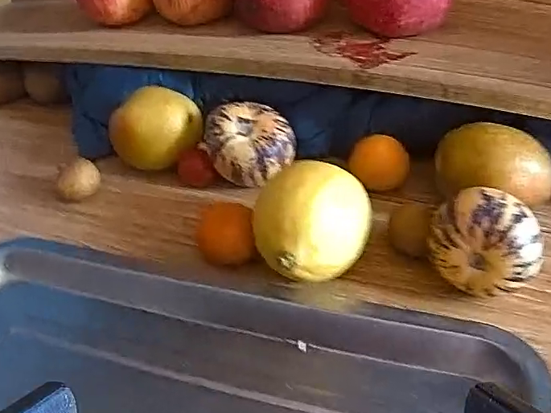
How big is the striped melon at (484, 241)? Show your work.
Physical span ≈ 4.9 cm
Opposite edges: (471, 188), (497, 292)
Span in pixels = √((497 − 471)² + (292 − 188)²) = 107 px
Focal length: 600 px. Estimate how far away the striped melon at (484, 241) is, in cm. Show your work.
Depth = focal length × physical span / span in pixels = 600 × 4.9 / 107 = 27.5 cm
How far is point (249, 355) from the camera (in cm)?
26.4
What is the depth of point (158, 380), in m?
0.258
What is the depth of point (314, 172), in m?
0.284
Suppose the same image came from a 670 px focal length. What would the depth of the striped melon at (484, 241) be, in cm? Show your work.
Depth = focal length × physical span / span in pixels = 670 × 4.9 / 107 = 30.7 cm
